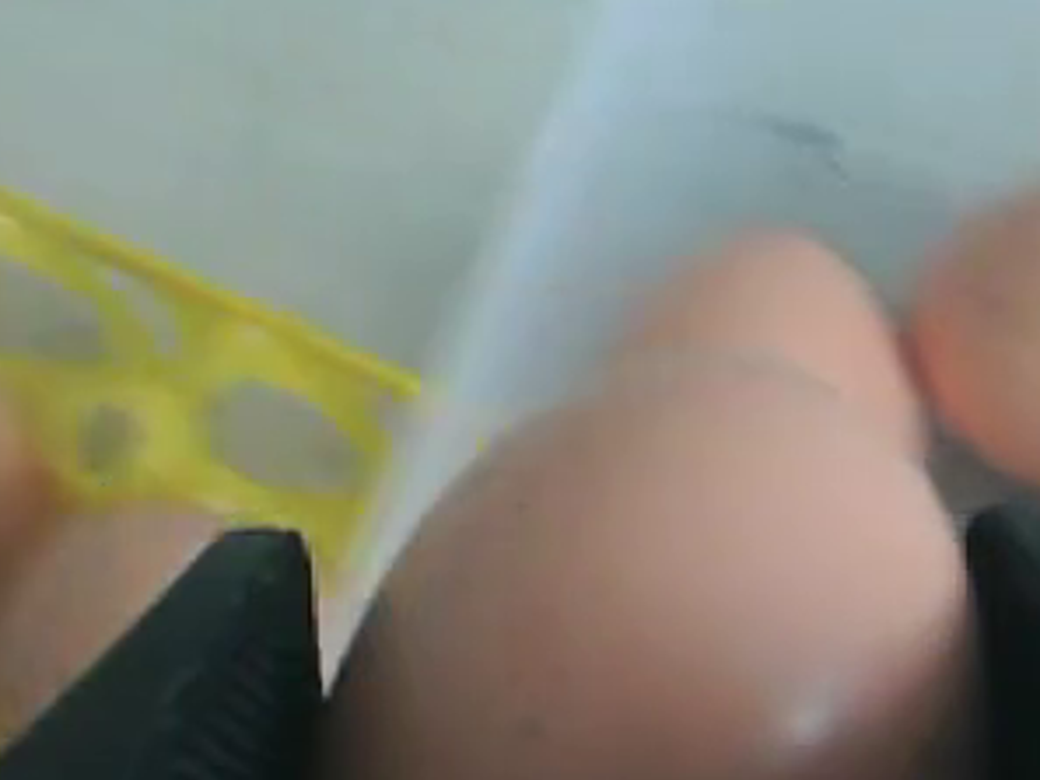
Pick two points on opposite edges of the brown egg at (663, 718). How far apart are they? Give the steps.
Physical span ≈ 3.8 cm
Edges: (327, 718), (978, 718)
Apparent span = 978 - 327 = 651 px
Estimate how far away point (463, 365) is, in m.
0.26
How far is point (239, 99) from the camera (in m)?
0.29
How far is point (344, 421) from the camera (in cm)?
24.8
